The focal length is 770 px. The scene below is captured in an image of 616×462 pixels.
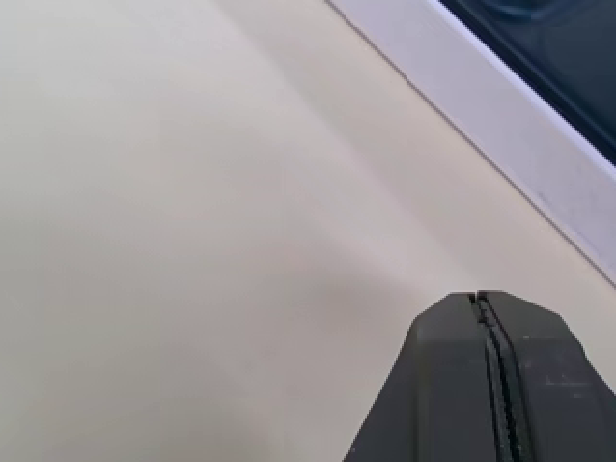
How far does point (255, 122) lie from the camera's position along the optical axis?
13.6 centimetres

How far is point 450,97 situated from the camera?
14.2 centimetres

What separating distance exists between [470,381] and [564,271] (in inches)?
2.83

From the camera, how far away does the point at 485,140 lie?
5.52 inches

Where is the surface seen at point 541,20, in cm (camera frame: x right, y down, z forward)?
(4.3, -3.9, 13.5)

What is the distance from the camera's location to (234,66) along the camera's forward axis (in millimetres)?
142

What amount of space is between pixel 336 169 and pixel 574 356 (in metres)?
0.07

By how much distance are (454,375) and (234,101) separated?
81 mm

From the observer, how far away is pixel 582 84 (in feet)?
0.42

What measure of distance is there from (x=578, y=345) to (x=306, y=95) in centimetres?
8.0

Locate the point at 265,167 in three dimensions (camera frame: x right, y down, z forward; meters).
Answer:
(-0.007, -0.011, 0.131)

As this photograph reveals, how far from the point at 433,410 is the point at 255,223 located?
6.4 cm

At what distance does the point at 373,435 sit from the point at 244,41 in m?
0.10

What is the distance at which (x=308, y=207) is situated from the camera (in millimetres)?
128

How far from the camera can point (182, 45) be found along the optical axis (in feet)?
0.47

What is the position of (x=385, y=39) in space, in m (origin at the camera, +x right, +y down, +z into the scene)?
(0.015, -0.037, 0.149)

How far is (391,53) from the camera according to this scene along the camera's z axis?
149 millimetres

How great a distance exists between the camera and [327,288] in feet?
0.40
